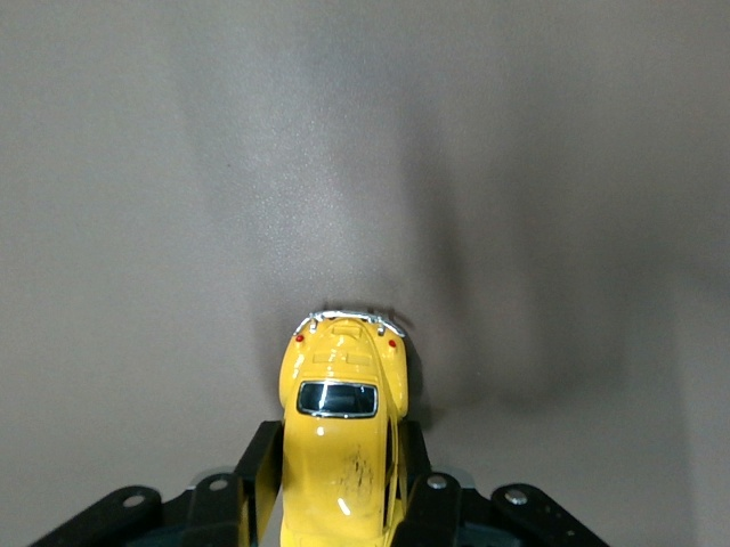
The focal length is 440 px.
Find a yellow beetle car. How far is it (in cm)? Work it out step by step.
Position in the image: (343, 381)
Opposite edges: (284, 428), (397, 428)
Size in the image = 397 - 284 = 113 px
True size ≈ 3.7 cm
Depth = focal length × true size / size in the image = 440 × 3.7 / 113 = 14.4 cm
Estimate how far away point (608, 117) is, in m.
0.140
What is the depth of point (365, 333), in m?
0.151
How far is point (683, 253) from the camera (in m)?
0.145
